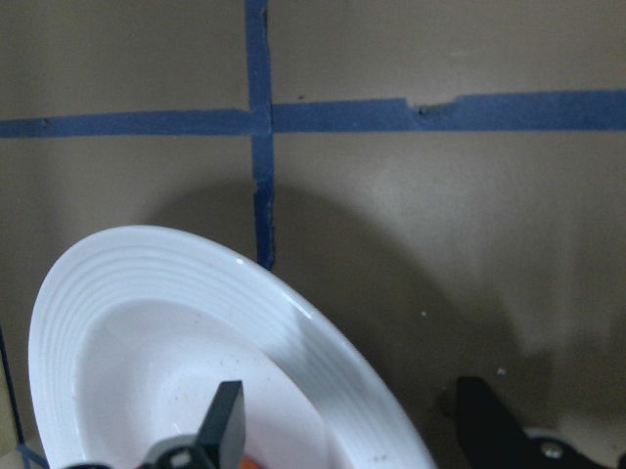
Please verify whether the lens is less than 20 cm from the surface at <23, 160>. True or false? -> false
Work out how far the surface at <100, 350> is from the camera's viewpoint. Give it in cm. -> Maybe 20.7 cm.
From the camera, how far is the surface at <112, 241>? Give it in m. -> 0.167 m, roughly.
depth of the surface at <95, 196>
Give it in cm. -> About 22.4 cm from the camera.
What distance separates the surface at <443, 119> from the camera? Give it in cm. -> Looks like 13.1 cm.
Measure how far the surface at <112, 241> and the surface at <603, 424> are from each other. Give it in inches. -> Roughly 6.6 in.
